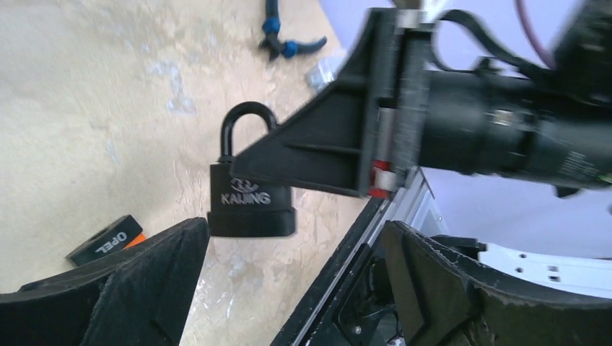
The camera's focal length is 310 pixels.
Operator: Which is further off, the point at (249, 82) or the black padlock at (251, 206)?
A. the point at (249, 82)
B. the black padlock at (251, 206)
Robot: A.
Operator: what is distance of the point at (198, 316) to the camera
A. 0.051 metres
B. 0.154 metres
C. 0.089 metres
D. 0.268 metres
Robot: D.
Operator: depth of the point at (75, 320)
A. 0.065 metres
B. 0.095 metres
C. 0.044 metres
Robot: A.
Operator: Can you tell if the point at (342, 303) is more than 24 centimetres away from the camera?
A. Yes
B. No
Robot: A.
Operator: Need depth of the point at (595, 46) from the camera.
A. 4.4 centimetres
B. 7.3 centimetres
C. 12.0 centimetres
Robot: C.
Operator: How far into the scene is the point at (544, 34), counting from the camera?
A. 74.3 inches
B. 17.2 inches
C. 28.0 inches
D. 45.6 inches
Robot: B.
